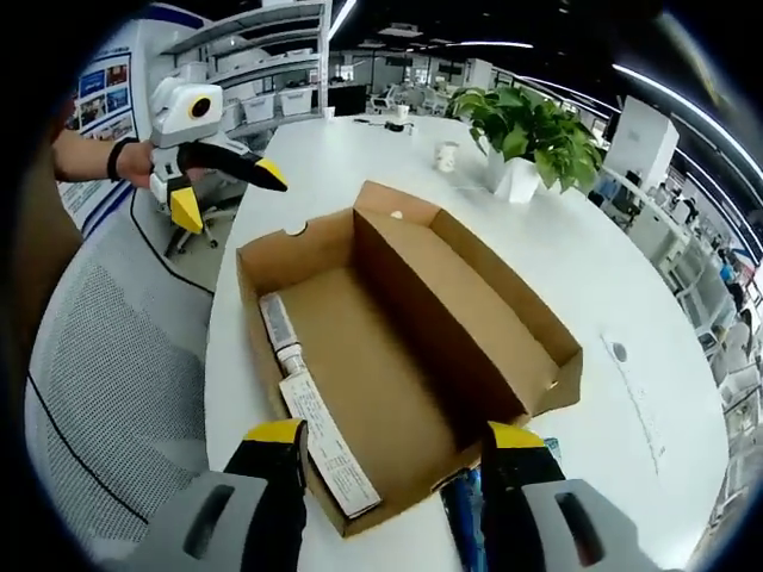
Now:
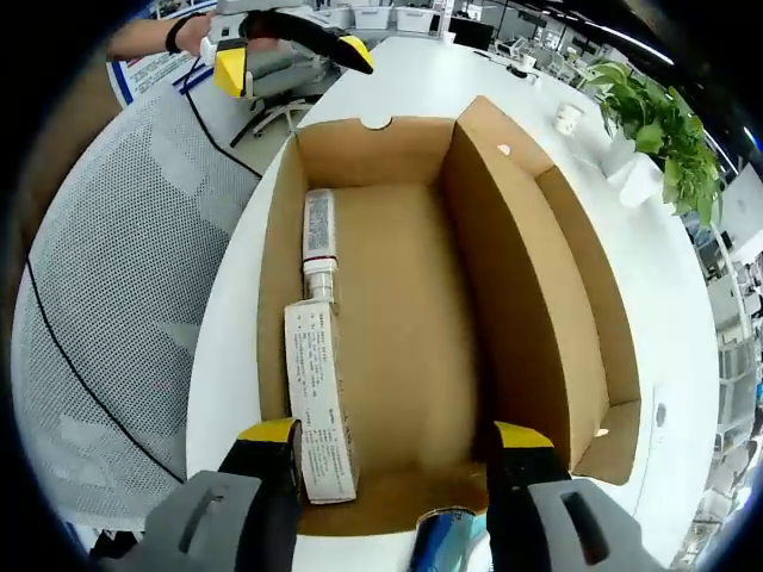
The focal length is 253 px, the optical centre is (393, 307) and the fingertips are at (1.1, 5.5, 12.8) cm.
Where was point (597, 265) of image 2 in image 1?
[500, 271]
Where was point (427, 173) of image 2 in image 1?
[343, 257]
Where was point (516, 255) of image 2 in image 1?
[428, 298]
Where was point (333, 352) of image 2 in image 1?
[323, 403]
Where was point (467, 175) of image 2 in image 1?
[374, 249]
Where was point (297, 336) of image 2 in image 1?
[295, 400]
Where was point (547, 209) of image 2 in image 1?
[445, 246]
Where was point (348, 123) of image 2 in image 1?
[275, 235]
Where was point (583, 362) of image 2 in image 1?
[514, 348]
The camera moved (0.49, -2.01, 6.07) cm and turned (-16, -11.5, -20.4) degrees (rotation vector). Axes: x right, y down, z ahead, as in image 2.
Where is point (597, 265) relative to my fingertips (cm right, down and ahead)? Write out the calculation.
In image 1: (500, 271)
Lens distortion: too large to triangulate
Estimated depth ≈ 20.3 cm
Right of the camera ≈ 21.9 cm
Down from the camera ≈ -4.6 cm
From the fingertips = (right, down, depth) - fingertips = (21.9, -4.6, 20.3) - (1.1, 5.5, 12.8) = (20.8, -10.1, 7.5) cm
Would closing now pinch that exact spot? no
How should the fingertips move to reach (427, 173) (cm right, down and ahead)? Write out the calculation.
In image 1: (343, 257)
Lens distortion: too large to triangulate
Estimated depth ≈ 24.1 cm
Right of the camera ≈ 3.6 cm
Down from the camera ≈ -14.4 cm
From the fingertips = (right, down, depth) - fingertips = (3.6, -14.4, 24.1) - (1.1, 5.5, 12.8) = (2.5, -19.9, 11.3) cm
Would closing now pinch that exact spot? no
